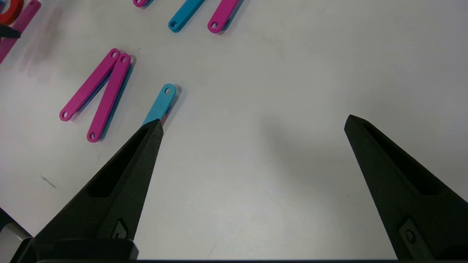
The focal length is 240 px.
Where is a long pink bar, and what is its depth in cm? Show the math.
Pixel: (96, 77)
Opposite edges: (62, 120), (119, 50)
Apparent span = sqrt((119 - 62)**2 + (120 - 50)**2) = 90 px
Physical span ~ 13.1 cm
Depth = focal length * physical span / apparent span = 240 * 13.1 / 90 = 34.9 cm
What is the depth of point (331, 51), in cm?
26.2
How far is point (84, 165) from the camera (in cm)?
32.5
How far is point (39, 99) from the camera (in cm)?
37.3
